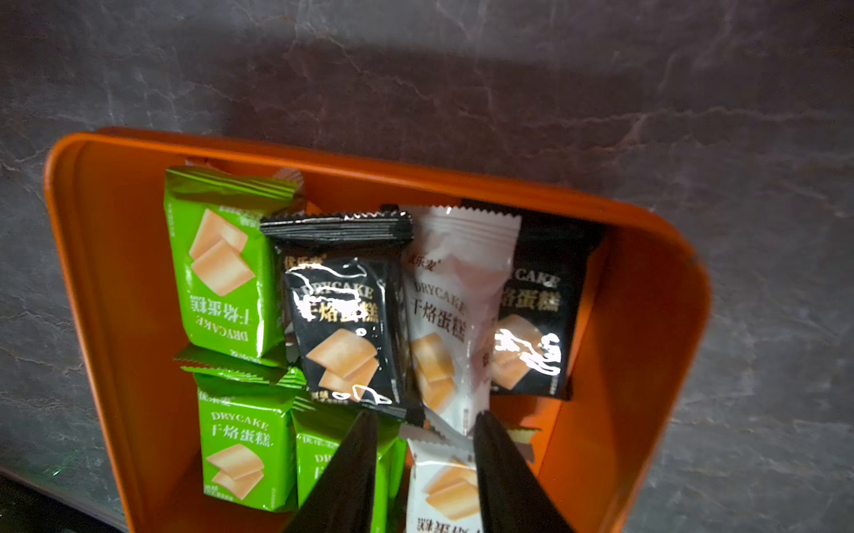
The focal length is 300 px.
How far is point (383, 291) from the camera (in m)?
0.109
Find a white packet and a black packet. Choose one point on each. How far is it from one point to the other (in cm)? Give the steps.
White packet: pixel (458, 258), depth ≈ 10.3 cm
Black packet: pixel (339, 252), depth ≈ 10.9 cm
Difference in the image plane ≈ 4.2 cm
Depth difference = 10.9 − 10.3 = 0.6 cm
Distance = √(difference in the image plane² + depth difference²) = √(4.2² + 0.6²) = 4.2 cm
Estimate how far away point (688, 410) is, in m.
0.137
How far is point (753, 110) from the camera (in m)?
0.104
